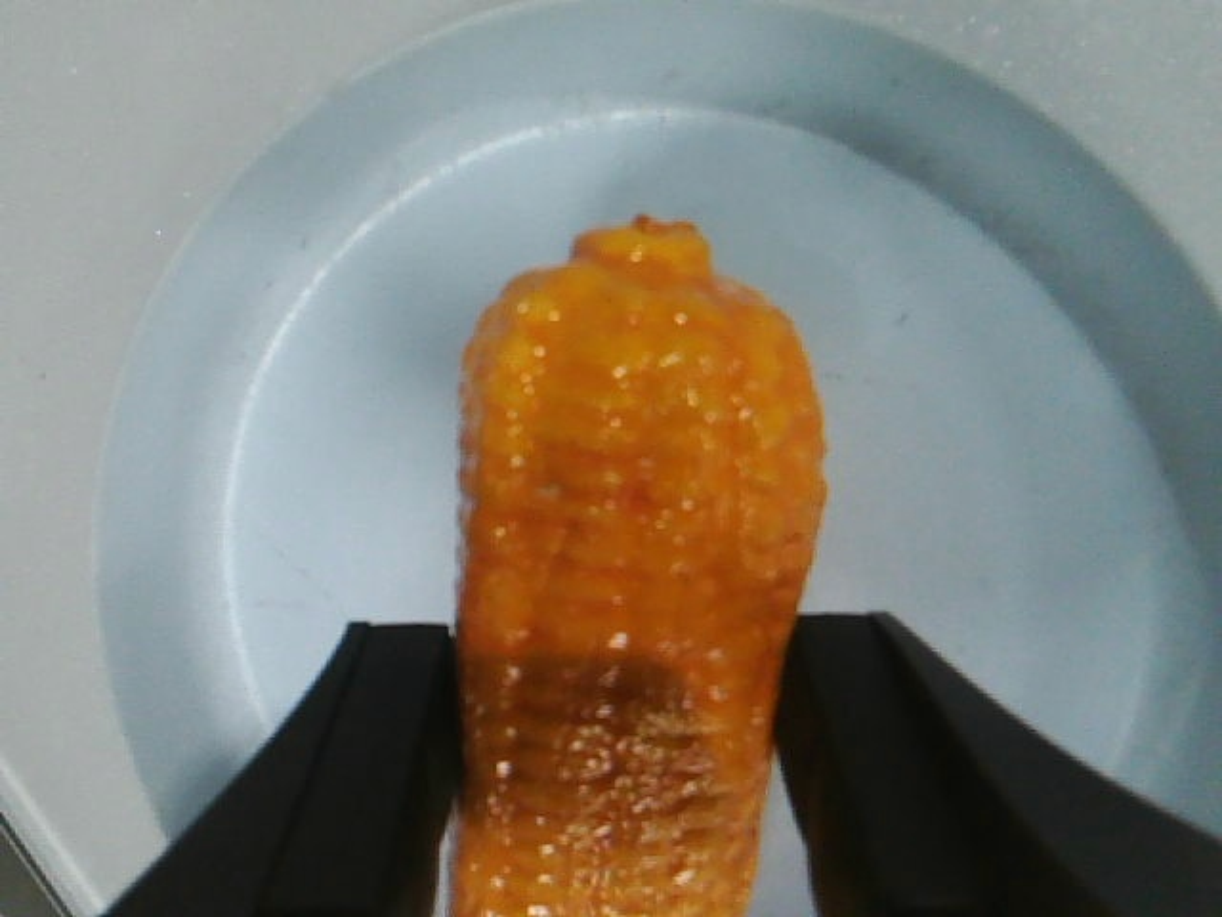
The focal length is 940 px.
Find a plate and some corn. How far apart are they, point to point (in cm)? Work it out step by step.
Plate: pixel (1012, 335), depth ≈ 14.2 cm
Corn: pixel (642, 425), depth ≈ 9.7 cm
Gap in the image plane ≈ 5.9 cm
Depth gap = 14.2 − 9.7 = 4.5 cm
Distance = √(gap in the image plane² + depth gap²) = √(5.9² + 4.5²) = 7.4 cm
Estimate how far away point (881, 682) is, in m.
0.099
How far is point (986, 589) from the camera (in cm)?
14.8
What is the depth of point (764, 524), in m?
0.102
